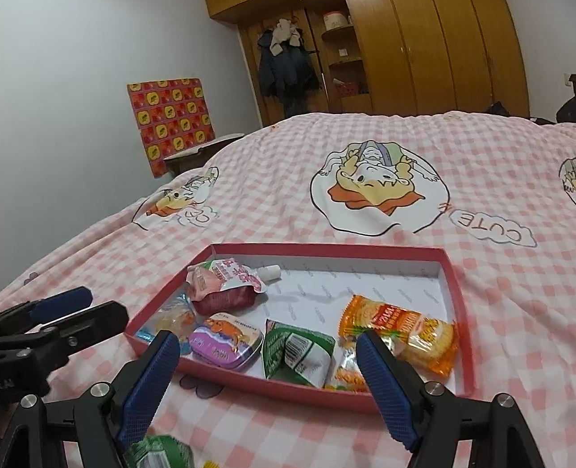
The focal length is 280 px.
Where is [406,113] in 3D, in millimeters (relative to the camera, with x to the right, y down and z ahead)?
(1093, -1123, 2195)

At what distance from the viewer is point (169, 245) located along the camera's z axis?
440 mm

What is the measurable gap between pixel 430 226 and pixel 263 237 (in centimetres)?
24.9

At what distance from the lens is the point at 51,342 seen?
0.276 feet

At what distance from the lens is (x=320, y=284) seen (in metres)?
0.285

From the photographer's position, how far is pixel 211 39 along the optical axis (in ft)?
7.770

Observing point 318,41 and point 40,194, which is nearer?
point 40,194

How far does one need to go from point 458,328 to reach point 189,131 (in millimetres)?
2477

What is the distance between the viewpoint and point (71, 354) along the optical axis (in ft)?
0.311

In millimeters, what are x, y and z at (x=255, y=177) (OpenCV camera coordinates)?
(-71, -128, 612)

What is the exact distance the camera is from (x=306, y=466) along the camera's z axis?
0.119 metres

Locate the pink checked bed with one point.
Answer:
(514,183)

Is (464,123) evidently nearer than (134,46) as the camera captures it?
Yes

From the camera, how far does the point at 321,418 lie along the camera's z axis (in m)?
0.148

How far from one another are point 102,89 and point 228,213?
1712mm

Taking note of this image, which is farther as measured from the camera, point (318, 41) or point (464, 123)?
point (318, 41)

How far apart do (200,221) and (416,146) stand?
498 mm

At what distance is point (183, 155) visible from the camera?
1917mm
